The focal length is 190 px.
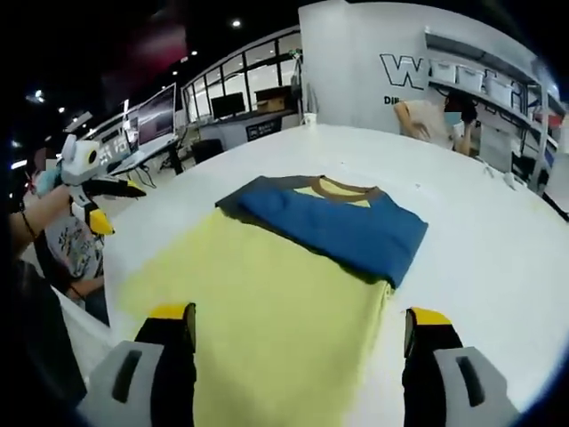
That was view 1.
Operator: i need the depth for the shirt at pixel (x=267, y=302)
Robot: About 18.8 centimetres.
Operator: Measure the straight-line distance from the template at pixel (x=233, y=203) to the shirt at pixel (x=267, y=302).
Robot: It comes to 21.3 centimetres.
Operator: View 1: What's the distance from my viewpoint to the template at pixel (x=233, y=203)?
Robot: Looks like 34.0 centimetres.
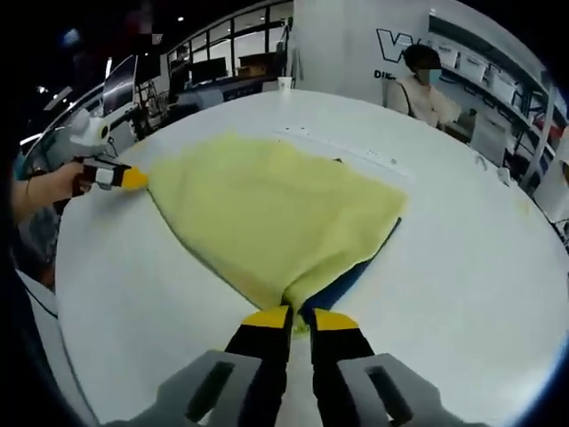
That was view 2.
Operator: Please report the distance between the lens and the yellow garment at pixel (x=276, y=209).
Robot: The depth is 19.4 centimetres.
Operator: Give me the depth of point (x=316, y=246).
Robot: Looks like 15.2 centimetres.
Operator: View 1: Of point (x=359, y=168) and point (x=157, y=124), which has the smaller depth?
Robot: Going with point (x=359, y=168).
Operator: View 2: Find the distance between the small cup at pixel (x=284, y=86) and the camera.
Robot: It's about 74.5 centimetres away.
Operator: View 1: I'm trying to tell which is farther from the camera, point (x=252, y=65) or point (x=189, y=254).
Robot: Point (x=252, y=65) is more distant.
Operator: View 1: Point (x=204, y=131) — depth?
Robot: That's 250.9 centimetres.
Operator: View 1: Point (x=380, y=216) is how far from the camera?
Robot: Estimated at 27.6 centimetres.
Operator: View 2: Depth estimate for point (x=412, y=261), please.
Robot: 16.0 centimetres, roughly.
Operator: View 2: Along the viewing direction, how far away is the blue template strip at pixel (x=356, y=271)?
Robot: Close to 14.6 centimetres.
